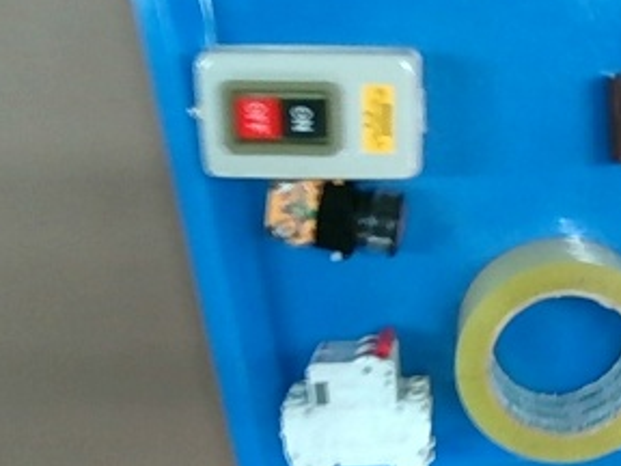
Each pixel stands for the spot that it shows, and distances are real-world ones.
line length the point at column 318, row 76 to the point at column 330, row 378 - 15 cm
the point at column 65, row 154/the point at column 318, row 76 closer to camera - The point at column 318, row 76
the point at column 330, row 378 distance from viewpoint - 44 cm
